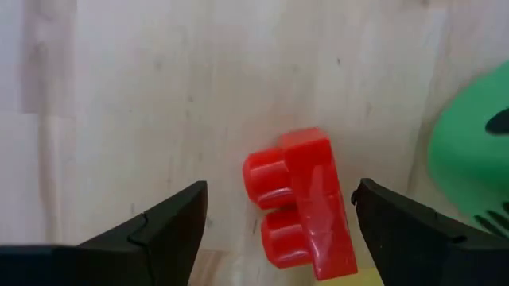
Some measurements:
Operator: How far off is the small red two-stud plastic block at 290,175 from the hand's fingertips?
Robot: 0.9 centimetres
